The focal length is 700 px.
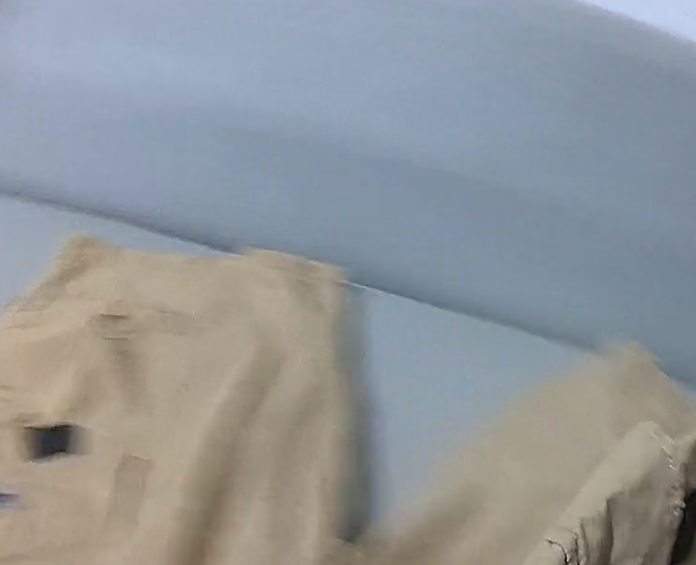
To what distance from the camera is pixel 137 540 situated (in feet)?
0.986

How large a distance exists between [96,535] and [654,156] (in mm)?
453

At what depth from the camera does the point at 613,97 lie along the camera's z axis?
0.493m

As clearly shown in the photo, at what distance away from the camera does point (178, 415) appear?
0.383 metres

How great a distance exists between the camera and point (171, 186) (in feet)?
1.982

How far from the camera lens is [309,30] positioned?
1.808 ft

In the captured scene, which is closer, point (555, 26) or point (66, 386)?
point (66, 386)

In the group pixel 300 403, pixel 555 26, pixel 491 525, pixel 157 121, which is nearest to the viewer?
pixel 491 525

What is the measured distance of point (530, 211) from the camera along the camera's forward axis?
0.524m

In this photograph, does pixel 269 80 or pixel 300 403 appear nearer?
pixel 300 403

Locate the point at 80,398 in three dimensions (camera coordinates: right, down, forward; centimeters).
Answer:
(-16.1, 5.9, 39.0)

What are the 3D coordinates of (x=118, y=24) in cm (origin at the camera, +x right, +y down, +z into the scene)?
(-22.4, -25.0, 60.4)

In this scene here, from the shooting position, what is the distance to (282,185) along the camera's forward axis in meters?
0.576

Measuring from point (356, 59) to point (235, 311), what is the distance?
0.730ft

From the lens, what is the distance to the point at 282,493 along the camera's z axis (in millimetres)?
332

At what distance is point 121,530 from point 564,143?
0.404 meters

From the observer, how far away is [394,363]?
460 millimetres

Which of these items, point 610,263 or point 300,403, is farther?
point 610,263

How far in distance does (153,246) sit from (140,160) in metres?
0.094

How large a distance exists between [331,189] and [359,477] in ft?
0.878

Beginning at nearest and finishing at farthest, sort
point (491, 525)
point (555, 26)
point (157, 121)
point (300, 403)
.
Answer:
point (491, 525) < point (300, 403) < point (555, 26) < point (157, 121)

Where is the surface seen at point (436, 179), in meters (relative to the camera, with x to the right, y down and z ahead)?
(0.066, -0.081, 0.540)

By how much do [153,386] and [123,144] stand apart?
0.296 meters
